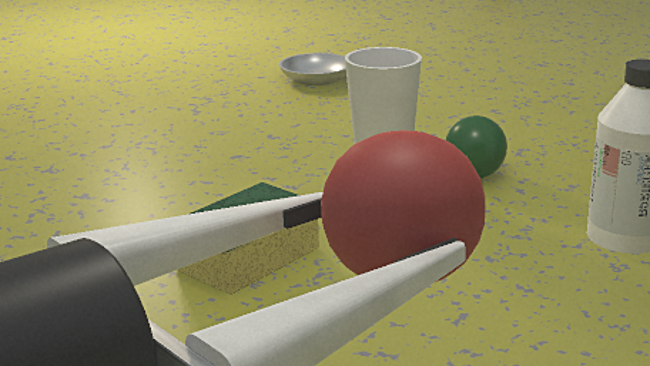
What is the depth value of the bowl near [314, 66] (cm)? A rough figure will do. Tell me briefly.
About 116 cm.
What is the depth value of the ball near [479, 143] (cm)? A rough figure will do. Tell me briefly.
About 82 cm.
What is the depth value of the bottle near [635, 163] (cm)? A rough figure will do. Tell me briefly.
About 68 cm.
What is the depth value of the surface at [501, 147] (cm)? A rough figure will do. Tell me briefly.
About 82 cm.
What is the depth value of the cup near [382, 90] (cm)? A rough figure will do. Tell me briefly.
About 79 cm.
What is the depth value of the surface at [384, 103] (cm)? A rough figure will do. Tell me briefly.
About 80 cm.
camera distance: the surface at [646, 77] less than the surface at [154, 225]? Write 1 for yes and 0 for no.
0
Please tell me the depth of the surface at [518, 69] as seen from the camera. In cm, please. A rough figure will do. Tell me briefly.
Estimated at 116 cm.
